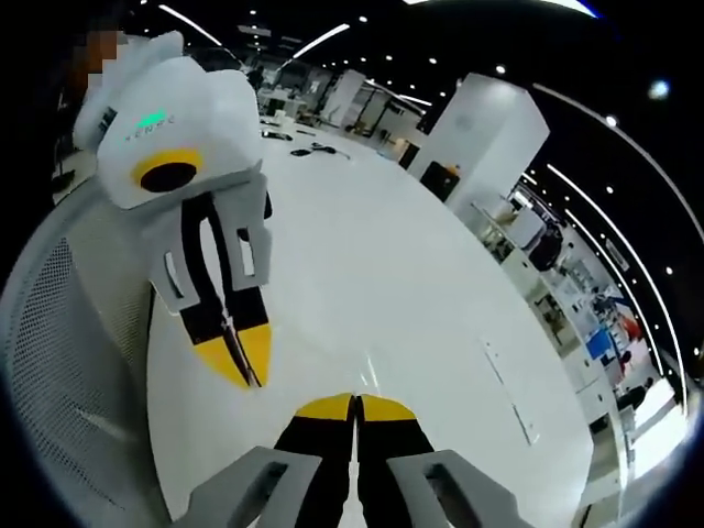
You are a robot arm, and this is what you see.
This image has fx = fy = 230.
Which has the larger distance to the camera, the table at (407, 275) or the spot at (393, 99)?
spot at (393, 99)
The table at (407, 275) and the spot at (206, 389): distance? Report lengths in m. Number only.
0.435
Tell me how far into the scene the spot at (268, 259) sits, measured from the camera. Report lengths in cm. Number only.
13.0
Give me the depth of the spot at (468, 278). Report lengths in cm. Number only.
66.5
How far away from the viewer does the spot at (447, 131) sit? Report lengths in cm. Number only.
228.2
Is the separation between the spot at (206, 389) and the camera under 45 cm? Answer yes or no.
yes
